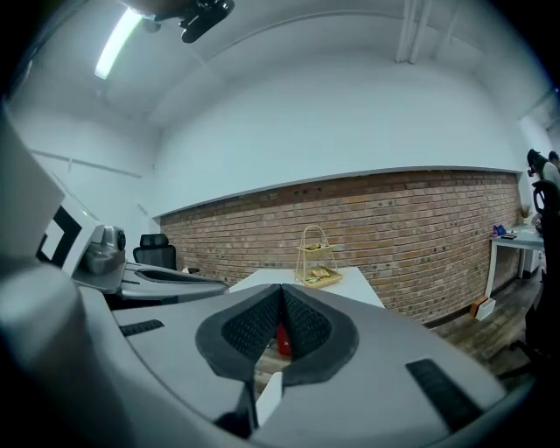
Operator: Based on this photo, what's the distance between the spot at x=382, y=245 and the spot at x=394, y=178?
[A] 523 mm
[B] 1146 mm
Robot: A
Operator: Which sits closer to the camera, the spot at x=394, y=178 or the spot at x=172, y=158, in this frame?
[A] the spot at x=172, y=158
[B] the spot at x=394, y=178
Robot: B
Operator: What's the distance to the spot at x=313, y=186 from the camera position?
[A] 2062 mm
[B] 498 mm
[C] 244 mm
[D] 1013 mm
Robot: D
Operator: How far is the spot at x=172, y=158 from the spot at x=330, y=206?
[A] 2145 mm
[B] 3399 mm
Robot: A
Operator: Is it more than 600 mm from the camera to the spot at x=247, y=137?
[A] No
[B] Yes
Robot: B
